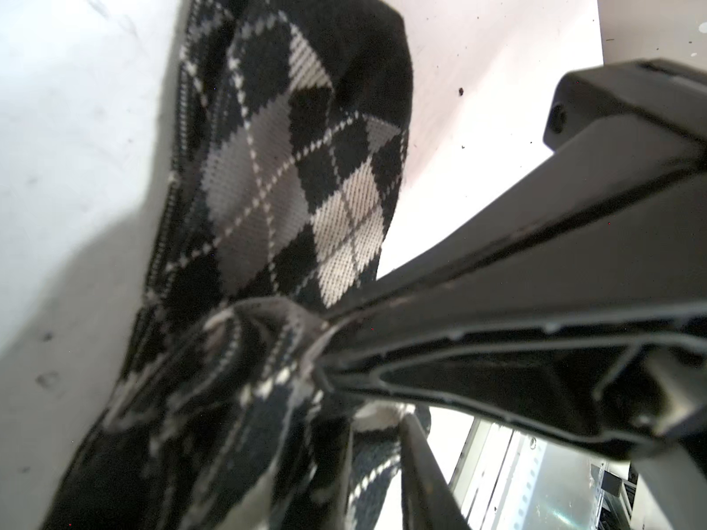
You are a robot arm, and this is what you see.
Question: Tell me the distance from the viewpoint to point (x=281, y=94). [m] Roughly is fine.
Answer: It's roughly 0.09 m from the lens.

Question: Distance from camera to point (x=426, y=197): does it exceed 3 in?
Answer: yes

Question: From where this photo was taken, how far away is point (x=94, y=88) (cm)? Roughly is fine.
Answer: I'd estimate 7 cm.

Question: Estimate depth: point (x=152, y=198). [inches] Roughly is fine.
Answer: Approximately 3 in.

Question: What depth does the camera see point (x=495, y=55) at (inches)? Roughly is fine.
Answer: Depth: 7 in.

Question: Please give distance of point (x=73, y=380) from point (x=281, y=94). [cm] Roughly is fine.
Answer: Close to 9 cm.

